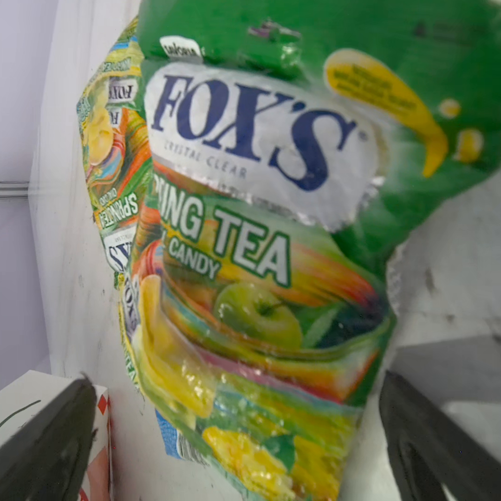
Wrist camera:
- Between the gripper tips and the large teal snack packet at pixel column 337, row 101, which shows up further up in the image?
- In the image, the large teal snack packet at pixel column 337, row 101 appears further up.
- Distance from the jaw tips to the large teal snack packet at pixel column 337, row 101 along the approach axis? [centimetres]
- 1.4 centimetres more.
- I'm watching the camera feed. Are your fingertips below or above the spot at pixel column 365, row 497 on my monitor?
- The fingertips appear above the spot at pixel column 365, row 497 in the image.
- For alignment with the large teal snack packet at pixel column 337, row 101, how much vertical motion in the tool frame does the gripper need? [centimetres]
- Approximately 7.6 centimetres up.
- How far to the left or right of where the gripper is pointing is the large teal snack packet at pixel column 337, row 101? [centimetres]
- Roughly 2.5 centimetres to the right.
